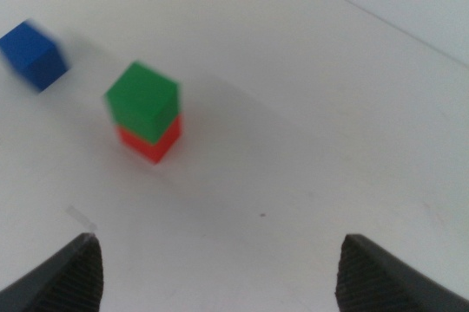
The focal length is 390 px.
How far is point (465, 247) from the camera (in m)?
0.42
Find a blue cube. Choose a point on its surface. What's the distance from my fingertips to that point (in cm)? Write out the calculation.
Where the fingertips would meet: pixel (221, 260), depth ≈ 11.9 cm
Blue cube: pixel (30, 55), depth ≈ 43.1 cm
Ahead = object depth − fingertip depth = 43.1 − 11.9 = 31.2 cm
Right of the fingertips ≈ -19.1 cm
Down from the fingertips ≈ -14.2 cm
Distance = √(ahead² + right² + down²) = √(31.2² + (-19.1)² + (-14.2)²) = 39.2 cm
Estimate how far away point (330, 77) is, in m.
0.50
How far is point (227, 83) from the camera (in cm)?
49.3
